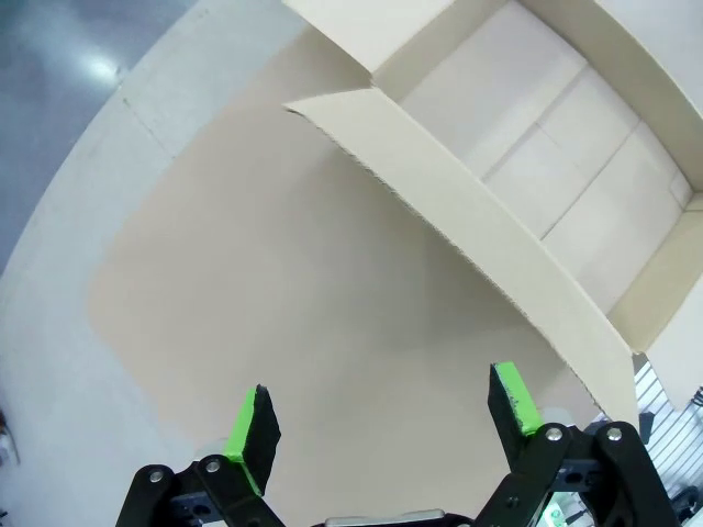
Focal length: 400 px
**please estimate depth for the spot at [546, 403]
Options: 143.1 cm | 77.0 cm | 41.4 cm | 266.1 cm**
41.4 cm

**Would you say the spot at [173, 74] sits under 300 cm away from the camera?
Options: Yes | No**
Yes

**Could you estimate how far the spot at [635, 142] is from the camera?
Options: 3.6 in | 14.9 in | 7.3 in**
14.9 in

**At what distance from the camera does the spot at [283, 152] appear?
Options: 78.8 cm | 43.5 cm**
43.5 cm

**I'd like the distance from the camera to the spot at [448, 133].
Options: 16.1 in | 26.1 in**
16.1 in

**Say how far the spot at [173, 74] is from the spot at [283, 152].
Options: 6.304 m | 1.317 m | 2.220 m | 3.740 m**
1.317 m

